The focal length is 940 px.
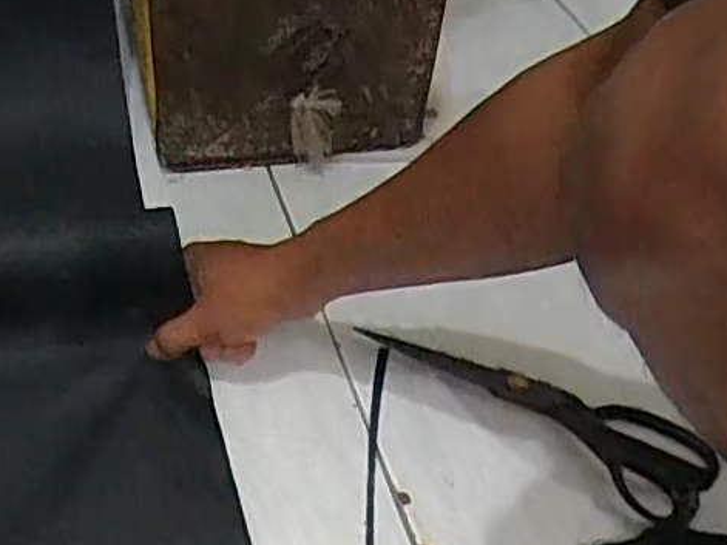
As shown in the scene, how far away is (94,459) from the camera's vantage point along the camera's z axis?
1.894ft

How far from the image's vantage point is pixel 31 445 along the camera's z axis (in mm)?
575

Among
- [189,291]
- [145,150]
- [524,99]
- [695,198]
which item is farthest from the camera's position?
[145,150]

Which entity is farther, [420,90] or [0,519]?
[420,90]

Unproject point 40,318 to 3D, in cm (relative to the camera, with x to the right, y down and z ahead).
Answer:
(-21.2, 3.0, 60.5)

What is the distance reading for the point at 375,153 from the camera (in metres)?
0.849

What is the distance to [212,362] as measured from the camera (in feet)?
2.095

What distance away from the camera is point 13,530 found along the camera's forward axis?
541mm

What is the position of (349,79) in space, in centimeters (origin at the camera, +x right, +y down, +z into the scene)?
(-1.2, -16.0, 77.8)

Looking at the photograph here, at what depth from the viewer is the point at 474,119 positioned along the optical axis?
0.487 meters

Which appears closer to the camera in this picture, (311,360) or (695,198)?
(695,198)

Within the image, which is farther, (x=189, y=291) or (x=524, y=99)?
(x=189, y=291)

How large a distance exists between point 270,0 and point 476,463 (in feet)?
1.205

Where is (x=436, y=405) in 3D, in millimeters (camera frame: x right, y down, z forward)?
(48, 89, 644)

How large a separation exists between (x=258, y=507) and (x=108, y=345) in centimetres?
14.5

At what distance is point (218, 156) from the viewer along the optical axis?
79.7 cm

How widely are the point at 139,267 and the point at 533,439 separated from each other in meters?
0.280

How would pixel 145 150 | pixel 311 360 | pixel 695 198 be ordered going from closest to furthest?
pixel 695 198
pixel 311 360
pixel 145 150

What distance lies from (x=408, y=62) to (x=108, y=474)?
42.7cm

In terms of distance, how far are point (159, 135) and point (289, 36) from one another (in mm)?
137

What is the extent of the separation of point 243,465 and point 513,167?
0.851 ft

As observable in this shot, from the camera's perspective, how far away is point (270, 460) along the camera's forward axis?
600mm

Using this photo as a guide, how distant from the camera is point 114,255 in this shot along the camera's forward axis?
0.591m
